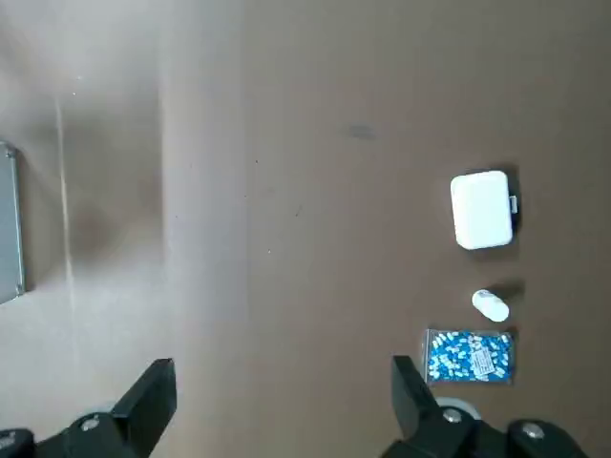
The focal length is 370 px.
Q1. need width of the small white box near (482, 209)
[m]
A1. Something like 0.083m.

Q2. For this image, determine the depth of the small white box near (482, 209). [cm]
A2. Maybe 52.0cm.

